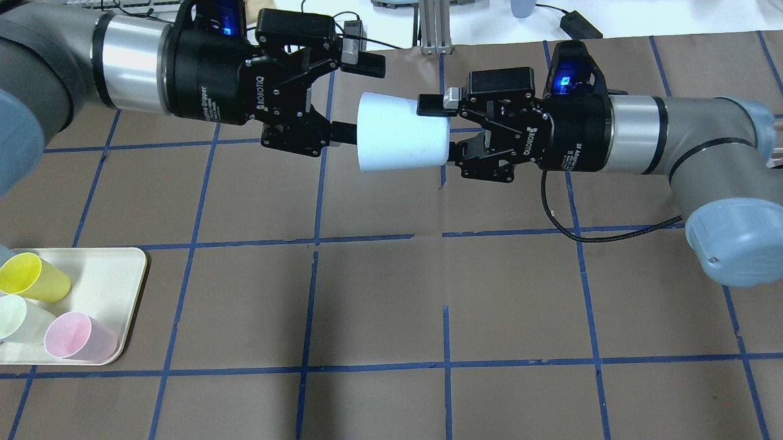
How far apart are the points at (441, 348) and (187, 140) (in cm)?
70.2
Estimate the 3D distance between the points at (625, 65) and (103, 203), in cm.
113.1
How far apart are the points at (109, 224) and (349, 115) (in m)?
0.528
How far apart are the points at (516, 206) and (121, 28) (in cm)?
67.5
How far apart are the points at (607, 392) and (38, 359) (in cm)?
96.7
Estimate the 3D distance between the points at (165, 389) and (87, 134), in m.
0.625
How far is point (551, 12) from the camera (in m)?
1.209
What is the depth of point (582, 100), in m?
0.441
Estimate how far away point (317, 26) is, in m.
0.368
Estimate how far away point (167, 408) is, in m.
0.778
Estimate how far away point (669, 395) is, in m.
0.746
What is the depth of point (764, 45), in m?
1.033
